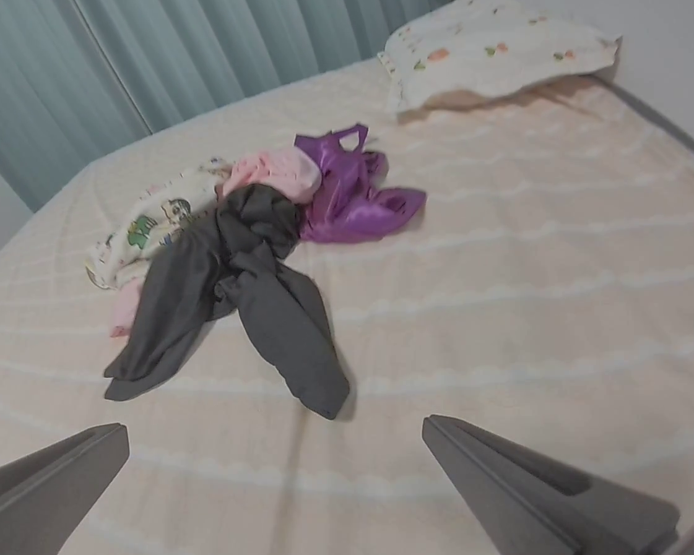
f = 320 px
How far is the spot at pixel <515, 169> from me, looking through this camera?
About 40.5 centimeters from the camera.

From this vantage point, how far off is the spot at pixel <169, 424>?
Around 25.8 centimeters.

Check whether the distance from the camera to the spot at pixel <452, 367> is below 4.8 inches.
no

